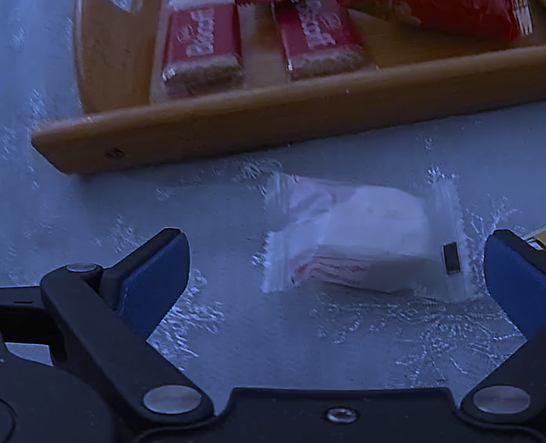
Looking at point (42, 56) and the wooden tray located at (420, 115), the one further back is point (42, 56).
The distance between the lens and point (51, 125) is 20.5 cm.
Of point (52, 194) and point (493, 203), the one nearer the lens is point (493, 203).
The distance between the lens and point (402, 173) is 20.1 cm.
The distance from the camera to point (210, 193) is 20.8 cm.
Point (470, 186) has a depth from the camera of 19.3 cm.
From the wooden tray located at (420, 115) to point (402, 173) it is 2.7 cm.
